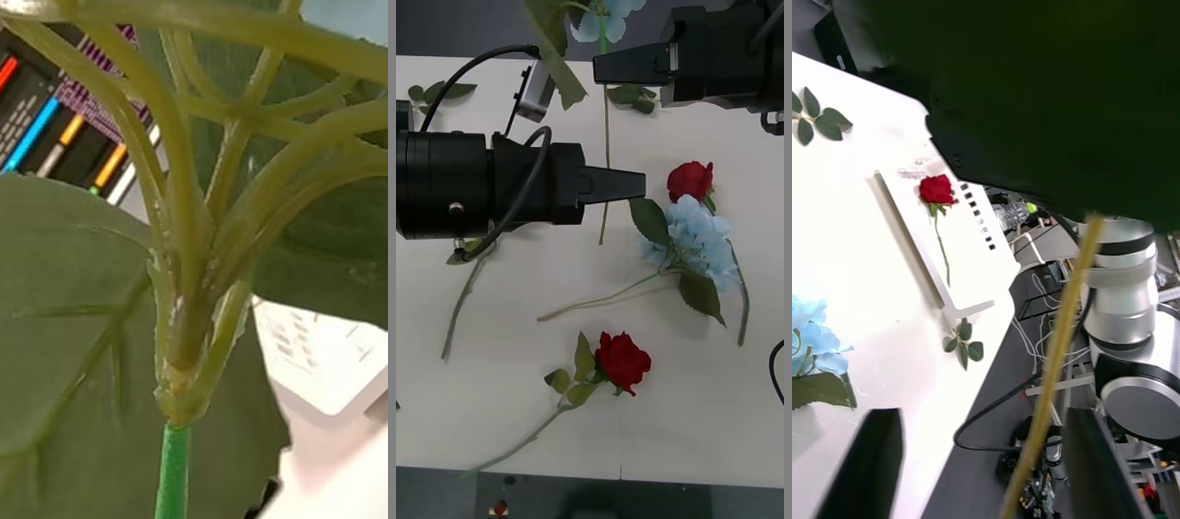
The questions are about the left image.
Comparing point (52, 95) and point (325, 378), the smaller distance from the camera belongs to point (325, 378).
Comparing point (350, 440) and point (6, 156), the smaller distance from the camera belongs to point (350, 440).
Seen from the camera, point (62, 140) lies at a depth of 6.2 feet.
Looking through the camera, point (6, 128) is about 6.1 feet away.
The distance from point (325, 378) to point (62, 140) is 4.4 feet.
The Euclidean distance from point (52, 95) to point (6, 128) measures 0.5 feet.
